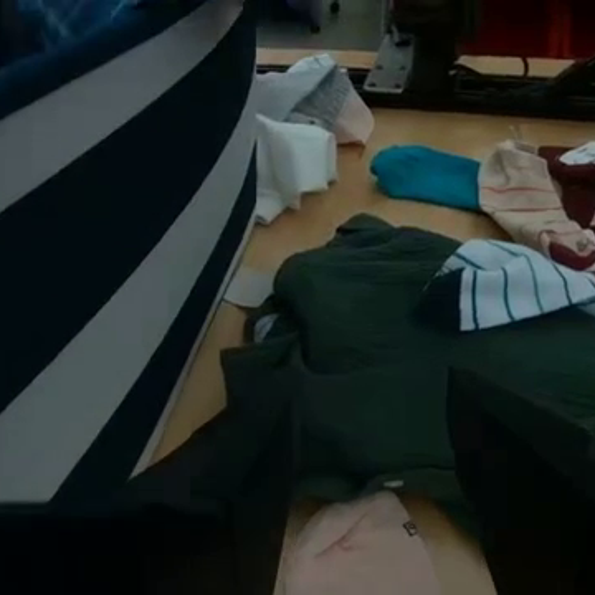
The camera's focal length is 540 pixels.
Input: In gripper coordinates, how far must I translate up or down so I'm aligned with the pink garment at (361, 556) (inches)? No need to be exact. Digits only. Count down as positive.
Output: 6
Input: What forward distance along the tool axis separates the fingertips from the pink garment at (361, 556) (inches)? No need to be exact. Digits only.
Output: 5
